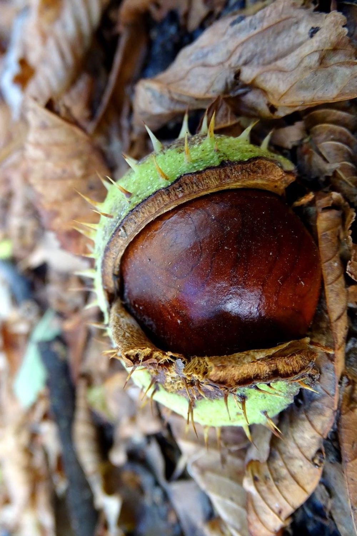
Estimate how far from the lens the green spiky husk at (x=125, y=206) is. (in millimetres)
89 mm

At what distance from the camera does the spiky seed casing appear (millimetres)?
83 mm

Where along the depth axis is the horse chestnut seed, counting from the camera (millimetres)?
82 mm

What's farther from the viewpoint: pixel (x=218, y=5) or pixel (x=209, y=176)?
pixel (x=218, y=5)

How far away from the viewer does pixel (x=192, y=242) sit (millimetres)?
84 mm

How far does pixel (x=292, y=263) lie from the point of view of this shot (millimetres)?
85 mm

